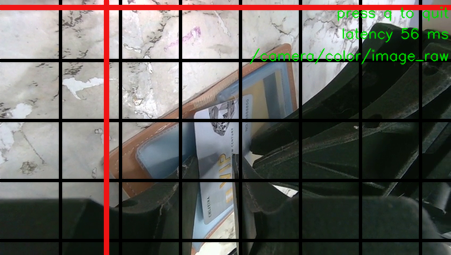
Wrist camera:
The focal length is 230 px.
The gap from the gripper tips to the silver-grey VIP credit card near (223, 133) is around 0.8 inches.
